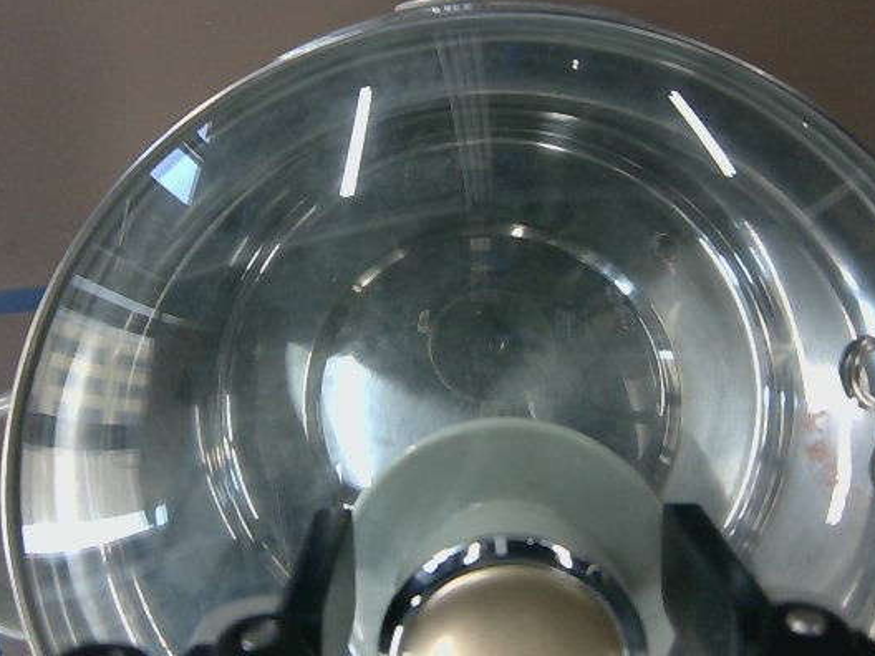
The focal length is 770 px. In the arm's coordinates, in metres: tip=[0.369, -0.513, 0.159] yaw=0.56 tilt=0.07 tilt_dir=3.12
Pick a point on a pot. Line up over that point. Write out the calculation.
Pot: at (471, 209)
Spot straight below the gripper: (506, 541)
Offset right in the picture ≈ -0.010 m
Offset up in the picture ≈ 0.070 m
Picture right, in the arm's axes = (cos(yaw), sin(yaw)) = (cos(0.56), sin(0.56)) = (0.847, 0.531)
Picture up, in the arm's axes = (-sin(yaw), cos(yaw)) = (-0.531, 0.847)
Move = offset right * picture right + offset up * picture up = -0.010 * (0.847, 0.531) + 0.070 * (-0.531, 0.847) = (-0.046, 0.054) m
Target = tip + move = (0.369, -0.513) + (-0.046, 0.054) = (0.323, -0.459) m
Length of the move = sqrt((-0.046)^2 + 0.054^2) = 0.071 m
Lined up before moving (within 0.02 m)? 0.071 >= 0.02, so no
